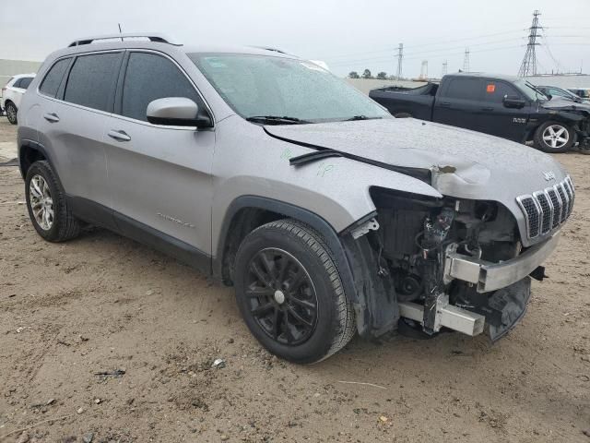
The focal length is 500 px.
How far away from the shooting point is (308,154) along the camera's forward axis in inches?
105

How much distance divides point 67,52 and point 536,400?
182 inches

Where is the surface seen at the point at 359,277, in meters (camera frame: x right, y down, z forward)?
(0.33, 0.29, 2.58)

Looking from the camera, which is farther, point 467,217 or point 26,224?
point 26,224

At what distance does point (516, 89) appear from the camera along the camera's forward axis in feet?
36.4

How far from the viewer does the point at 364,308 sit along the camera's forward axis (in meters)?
2.57

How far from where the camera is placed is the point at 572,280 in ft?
14.2

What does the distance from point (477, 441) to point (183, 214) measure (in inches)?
85.6

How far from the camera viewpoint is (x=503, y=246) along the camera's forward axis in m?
2.71

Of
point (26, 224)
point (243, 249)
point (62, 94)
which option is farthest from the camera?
point (26, 224)

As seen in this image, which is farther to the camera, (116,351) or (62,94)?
(62,94)

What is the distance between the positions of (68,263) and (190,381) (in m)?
2.27

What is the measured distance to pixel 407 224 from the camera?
8.55 feet

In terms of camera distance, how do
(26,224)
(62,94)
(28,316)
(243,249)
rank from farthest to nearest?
1. (26,224)
2. (62,94)
3. (28,316)
4. (243,249)

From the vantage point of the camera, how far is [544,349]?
3.25m

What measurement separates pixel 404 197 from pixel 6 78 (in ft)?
104

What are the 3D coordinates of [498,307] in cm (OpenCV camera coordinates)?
(113, 48, 279)

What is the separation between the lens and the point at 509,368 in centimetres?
302

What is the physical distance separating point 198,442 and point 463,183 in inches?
68.7

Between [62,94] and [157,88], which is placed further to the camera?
[62,94]

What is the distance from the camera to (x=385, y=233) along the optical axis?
2.67m

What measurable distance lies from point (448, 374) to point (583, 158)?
10020 millimetres

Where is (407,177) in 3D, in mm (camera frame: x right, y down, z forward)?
(550, -213, 2453)
